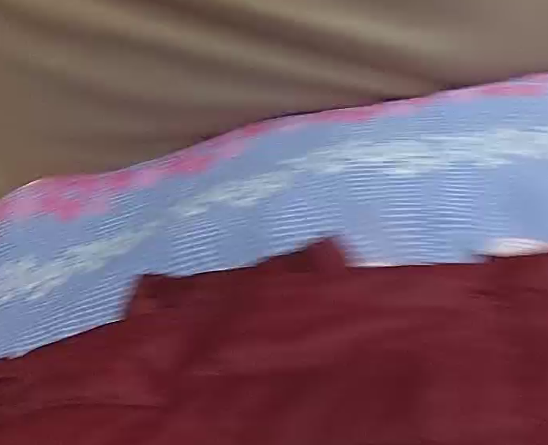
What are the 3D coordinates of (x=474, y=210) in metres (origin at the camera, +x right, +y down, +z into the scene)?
(0.159, -0.014, 0.371)

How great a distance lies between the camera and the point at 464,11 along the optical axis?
44.7cm

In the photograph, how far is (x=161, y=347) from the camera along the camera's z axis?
1.147ft

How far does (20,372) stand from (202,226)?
21.9 cm

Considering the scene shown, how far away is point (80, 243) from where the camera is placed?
1.918 ft

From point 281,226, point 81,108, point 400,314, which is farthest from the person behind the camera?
point 81,108

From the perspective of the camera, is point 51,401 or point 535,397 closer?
point 535,397

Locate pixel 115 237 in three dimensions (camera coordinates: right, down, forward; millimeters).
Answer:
(-188, 10, 563)

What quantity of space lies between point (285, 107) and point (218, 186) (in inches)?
4.78

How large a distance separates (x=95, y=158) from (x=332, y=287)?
0.440m

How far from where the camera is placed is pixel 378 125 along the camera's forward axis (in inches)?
20.22

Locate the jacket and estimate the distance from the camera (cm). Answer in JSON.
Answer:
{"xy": [304, 390], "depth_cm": 26.3}

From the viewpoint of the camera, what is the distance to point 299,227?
0.413 m

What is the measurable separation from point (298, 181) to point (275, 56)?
6.00 inches

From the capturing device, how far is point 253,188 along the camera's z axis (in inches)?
19.41

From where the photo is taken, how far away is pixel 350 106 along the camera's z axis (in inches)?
21.62

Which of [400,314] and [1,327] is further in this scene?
[1,327]

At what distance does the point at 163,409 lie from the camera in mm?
291
